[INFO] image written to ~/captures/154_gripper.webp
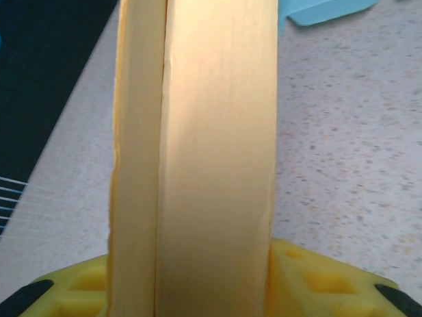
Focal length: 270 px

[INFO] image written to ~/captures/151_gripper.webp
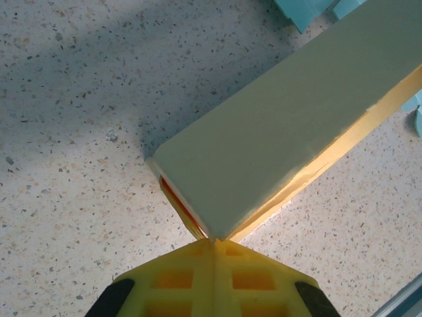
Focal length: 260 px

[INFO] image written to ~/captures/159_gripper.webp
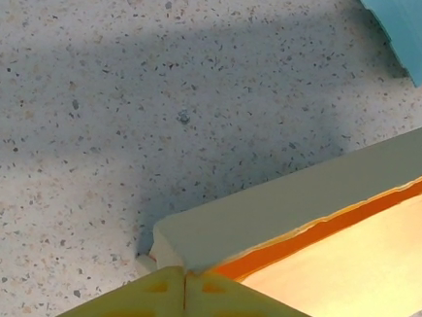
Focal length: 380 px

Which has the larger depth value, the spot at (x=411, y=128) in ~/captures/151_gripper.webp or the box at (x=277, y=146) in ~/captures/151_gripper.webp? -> spot at (x=411, y=128) in ~/captures/151_gripper.webp
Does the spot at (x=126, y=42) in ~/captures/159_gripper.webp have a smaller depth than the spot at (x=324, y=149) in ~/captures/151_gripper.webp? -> No.
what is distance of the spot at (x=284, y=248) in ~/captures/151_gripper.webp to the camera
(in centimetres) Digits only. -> 23
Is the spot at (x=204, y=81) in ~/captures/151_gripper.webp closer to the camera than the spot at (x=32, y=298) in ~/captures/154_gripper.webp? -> No.
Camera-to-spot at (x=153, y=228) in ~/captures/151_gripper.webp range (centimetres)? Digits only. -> 19
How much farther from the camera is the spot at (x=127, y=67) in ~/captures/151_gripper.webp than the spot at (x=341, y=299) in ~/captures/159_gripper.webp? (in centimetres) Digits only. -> 6
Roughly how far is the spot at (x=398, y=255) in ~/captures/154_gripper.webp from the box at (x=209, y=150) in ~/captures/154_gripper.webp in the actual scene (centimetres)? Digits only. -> 18
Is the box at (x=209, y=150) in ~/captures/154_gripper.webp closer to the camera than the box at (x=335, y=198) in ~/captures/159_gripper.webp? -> Yes.
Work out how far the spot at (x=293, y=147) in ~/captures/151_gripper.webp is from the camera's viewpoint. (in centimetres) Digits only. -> 10
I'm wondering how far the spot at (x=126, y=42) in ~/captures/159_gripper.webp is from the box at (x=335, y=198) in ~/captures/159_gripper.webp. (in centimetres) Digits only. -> 16
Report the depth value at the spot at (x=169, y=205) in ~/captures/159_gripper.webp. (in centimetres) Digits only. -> 22
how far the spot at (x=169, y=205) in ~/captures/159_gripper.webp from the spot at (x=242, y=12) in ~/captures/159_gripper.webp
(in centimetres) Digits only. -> 13
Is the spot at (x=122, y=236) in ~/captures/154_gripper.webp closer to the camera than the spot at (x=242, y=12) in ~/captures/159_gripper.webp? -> Yes.
